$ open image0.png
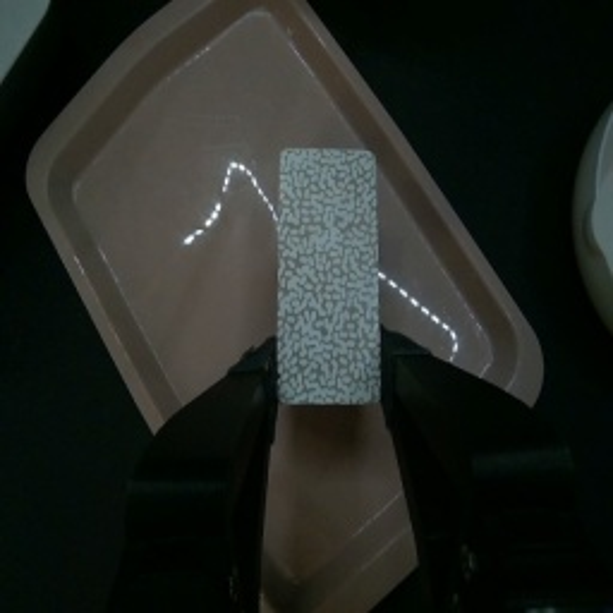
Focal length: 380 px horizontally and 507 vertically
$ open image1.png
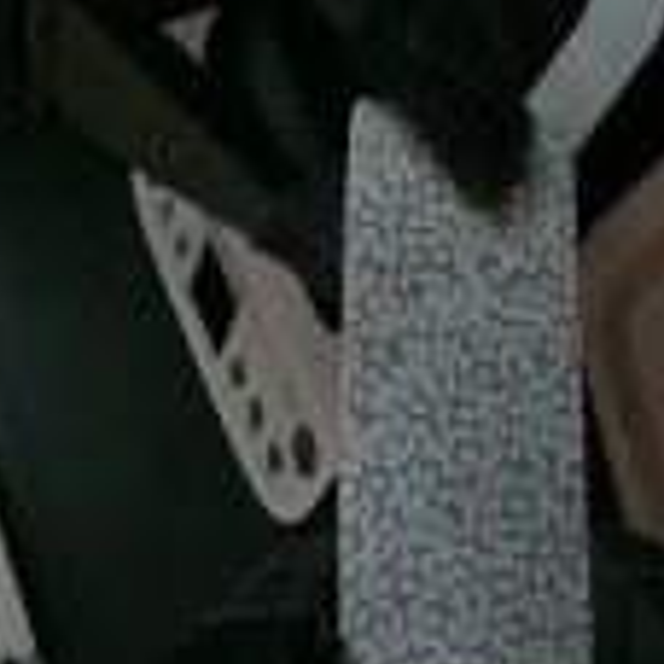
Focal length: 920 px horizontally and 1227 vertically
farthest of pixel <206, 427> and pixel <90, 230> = pixel <90, 230>
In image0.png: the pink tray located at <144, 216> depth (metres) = 0.164
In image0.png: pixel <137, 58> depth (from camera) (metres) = 0.162
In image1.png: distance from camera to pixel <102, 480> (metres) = 0.355
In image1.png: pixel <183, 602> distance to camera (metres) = 0.319
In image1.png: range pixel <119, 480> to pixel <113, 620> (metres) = 0.039
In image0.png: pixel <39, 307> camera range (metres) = 0.164
